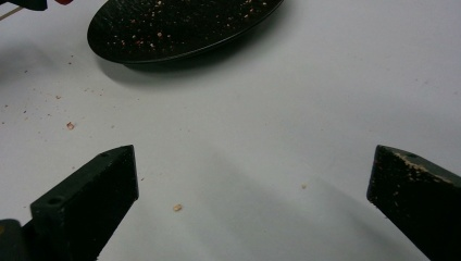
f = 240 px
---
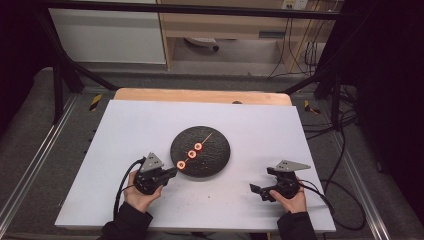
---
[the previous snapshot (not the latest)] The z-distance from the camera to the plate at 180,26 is 0.229 meters.
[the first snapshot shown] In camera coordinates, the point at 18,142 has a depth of 0.191 meters.
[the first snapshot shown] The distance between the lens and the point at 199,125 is 0.161 meters.
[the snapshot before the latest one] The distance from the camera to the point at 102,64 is 0.235 meters.
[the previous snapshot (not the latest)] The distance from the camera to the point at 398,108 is 0.137 meters.
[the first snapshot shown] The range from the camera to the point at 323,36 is 0.191 meters.
